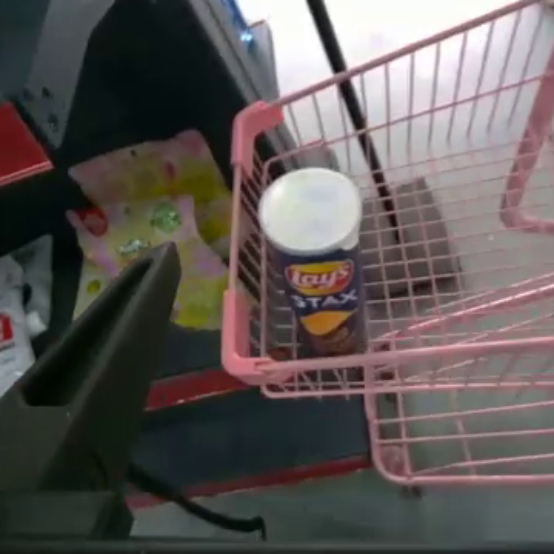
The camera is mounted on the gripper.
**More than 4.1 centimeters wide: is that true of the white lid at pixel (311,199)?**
Yes.

